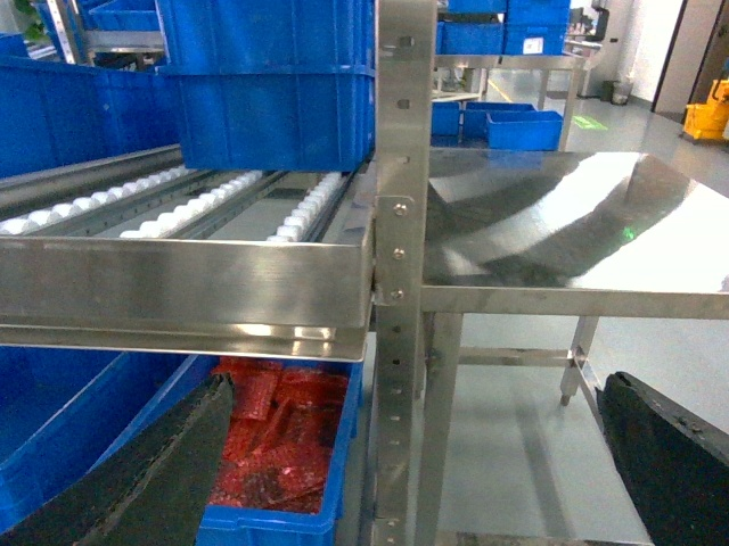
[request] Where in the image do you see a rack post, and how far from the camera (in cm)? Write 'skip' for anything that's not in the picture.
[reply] (x=400, y=284), 49.7cm
